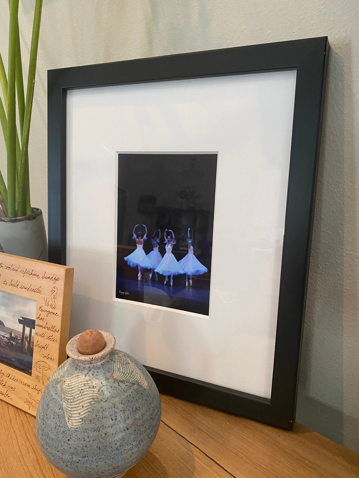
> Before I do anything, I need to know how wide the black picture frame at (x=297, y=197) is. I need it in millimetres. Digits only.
290
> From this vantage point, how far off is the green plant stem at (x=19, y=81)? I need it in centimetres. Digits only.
51.4
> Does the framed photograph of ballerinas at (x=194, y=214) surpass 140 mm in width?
yes
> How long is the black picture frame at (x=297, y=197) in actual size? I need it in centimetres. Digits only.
41.0
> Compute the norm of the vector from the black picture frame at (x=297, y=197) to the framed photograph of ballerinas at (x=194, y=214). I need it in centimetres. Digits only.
11.4
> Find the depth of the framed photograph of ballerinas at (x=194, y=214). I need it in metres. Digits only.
0.461
